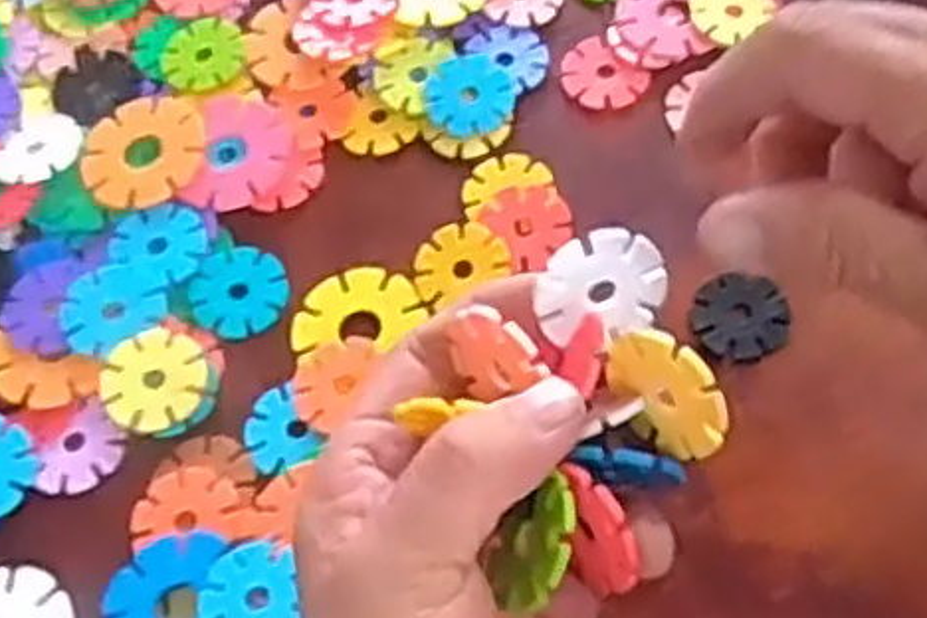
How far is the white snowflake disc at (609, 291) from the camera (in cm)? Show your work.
Endpoints: (533, 290), (668, 290)
Physical size ≈ 3.1 cm
Size in the image = 668 - 533 = 135 px
Focal length ≈ 1210 px
Distance from the camera = focal length * physical size / size in the image = 1210 * 3.1 / 135 = 27.8 cm
